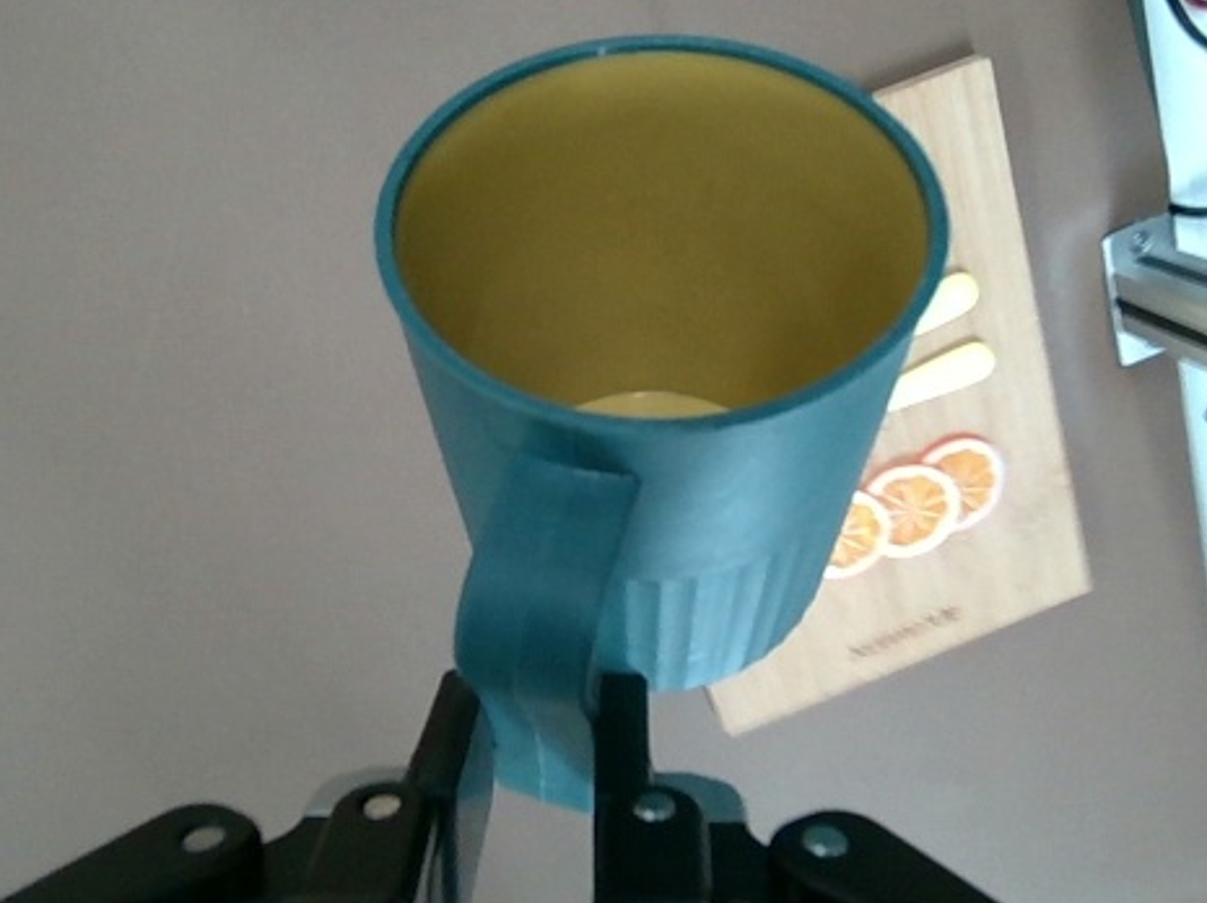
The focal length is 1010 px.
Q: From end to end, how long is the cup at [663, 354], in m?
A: 0.107 m.
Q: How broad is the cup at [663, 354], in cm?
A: 6.5 cm.
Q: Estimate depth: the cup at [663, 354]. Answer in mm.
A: 217 mm.
